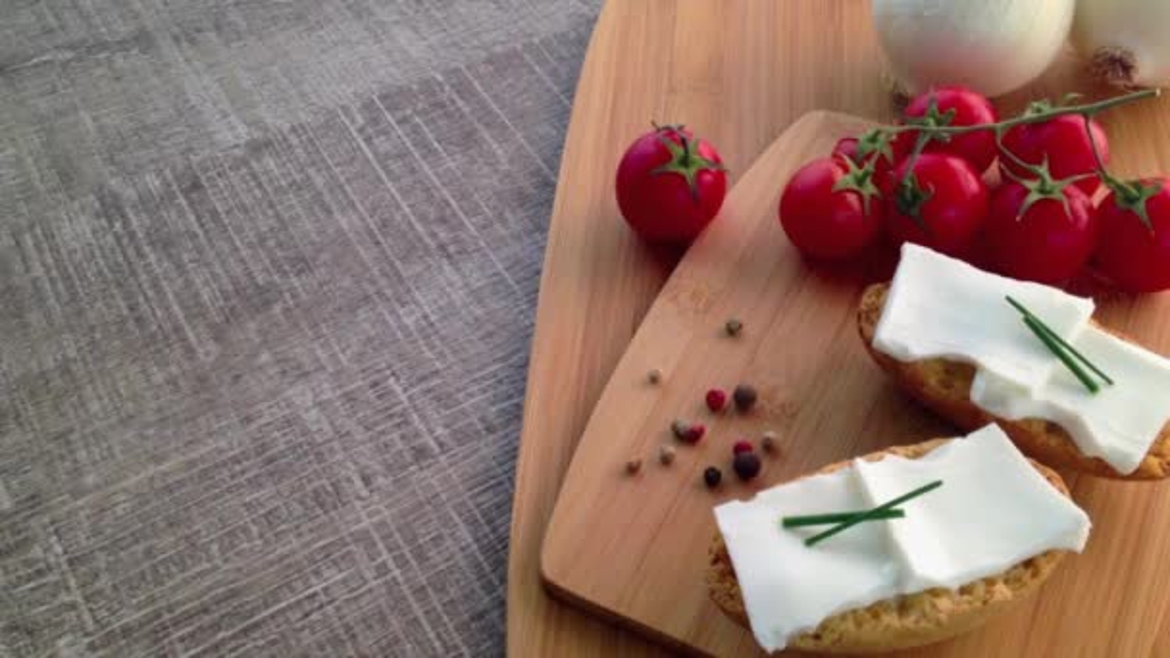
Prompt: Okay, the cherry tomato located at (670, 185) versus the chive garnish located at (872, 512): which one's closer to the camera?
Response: chive garnish

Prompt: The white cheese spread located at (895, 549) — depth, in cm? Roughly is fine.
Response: 44

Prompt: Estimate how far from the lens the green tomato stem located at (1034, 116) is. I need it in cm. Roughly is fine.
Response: 53

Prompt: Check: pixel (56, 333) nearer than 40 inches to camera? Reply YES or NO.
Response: YES

